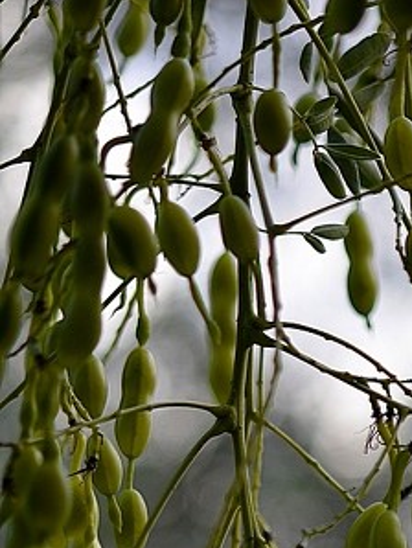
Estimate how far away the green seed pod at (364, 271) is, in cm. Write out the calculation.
Edges: (359, 210), (364, 318)
Actual span ~ 2.2 cm
Span in the image = sqrt((364 - 359)**2 + (318 - 210)**2) = 108 px
Focal length ~ 6460 px
Depth = focal length * actual span / span in the image = 6460 * 2.2 / 108 = 131.6 cm
